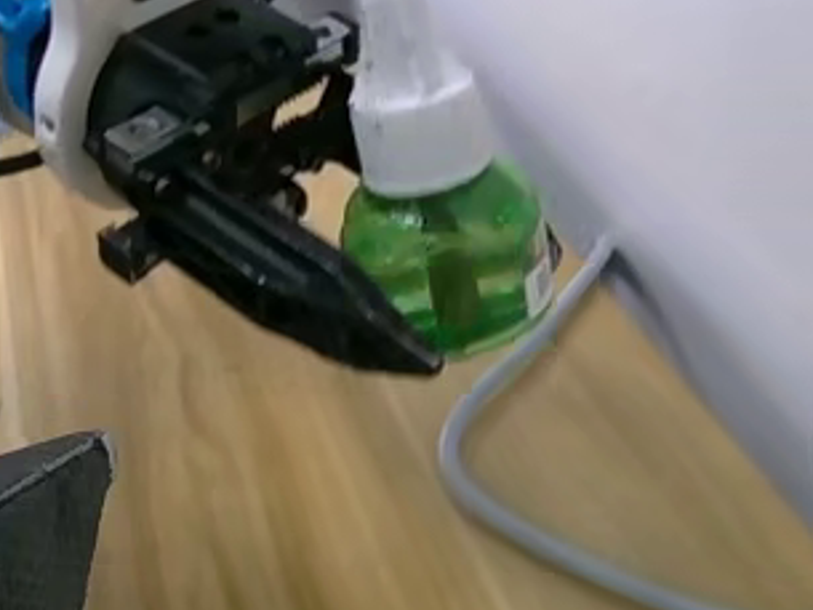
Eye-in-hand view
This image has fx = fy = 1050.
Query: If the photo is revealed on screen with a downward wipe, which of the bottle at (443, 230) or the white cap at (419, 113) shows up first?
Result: the white cap
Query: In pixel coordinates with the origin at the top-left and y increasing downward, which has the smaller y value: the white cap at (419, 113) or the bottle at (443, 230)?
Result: the white cap
